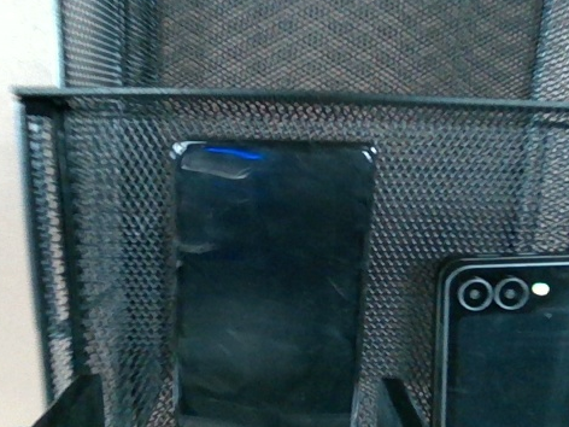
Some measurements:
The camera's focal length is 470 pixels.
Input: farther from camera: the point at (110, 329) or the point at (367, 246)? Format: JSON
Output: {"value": "point at (110, 329)"}
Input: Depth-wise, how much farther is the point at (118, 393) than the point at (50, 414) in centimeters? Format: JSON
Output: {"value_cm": 11.2}
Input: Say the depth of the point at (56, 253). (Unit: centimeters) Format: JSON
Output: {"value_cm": 16.7}
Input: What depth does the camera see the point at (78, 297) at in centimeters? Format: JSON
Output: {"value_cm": 18.3}
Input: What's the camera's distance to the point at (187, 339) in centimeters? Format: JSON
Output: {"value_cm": 16.7}
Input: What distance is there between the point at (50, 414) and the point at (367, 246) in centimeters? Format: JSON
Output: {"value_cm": 11.1}
